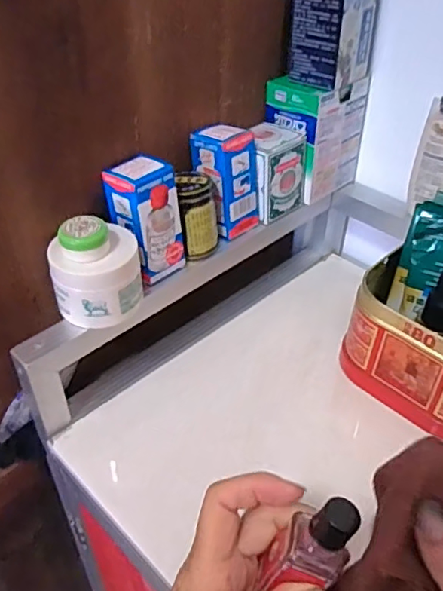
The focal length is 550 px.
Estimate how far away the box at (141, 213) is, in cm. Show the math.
Endpoints: (133, 157), (158, 282)
True span ≈ 10.7 cm
Apparent span = √((158 - 133)² + (282 - 157)²) = 127 px
Depth = focal length × true span / apparent span = 550 × 10.7 / 127 = 46.3 cm
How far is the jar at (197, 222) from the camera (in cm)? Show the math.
Endpoints: (192, 171), (204, 258)
True span ≈ 7.8 cm
Apparent span = √((204 - 192)² + (258 - 171)²) = 88 px
Depth = focal length × true span / apparent span = 550 × 7.8 / 88 = 48.8 cm
